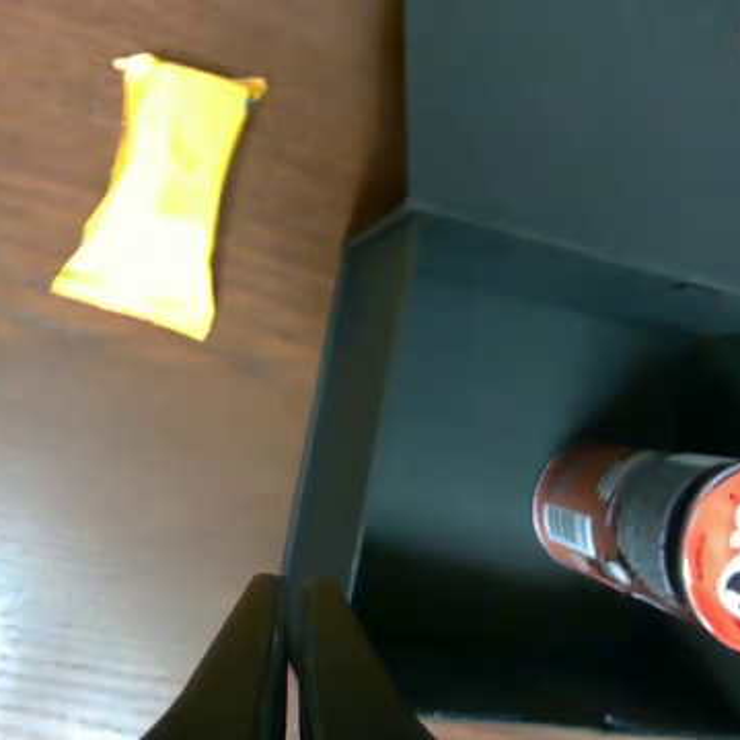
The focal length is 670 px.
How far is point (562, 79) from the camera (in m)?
0.29
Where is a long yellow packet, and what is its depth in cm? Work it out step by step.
Location: (136, 270)
Edges: (129, 314), (197, 70)
Span in pixels = sqrt((197 - 129)^2 + (314 - 70)^2) = 253 px
Real span: about 10.4 cm
Depth = focal length * real span / span in pixels = 670 * 10.4 / 253 = 27.5 cm
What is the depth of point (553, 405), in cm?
33.8
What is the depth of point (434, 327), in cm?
32.4
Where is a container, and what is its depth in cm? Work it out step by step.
Location: (708, 533)
Edges: (683, 618), (698, 454)
Span in pixels = sqrt((698 - 683)^2 + (618 - 454)^2) = 165 px
Real span: about 6.1 cm
Depth = focal length * real span / span in pixels = 670 * 6.1 / 165 = 24.8 cm
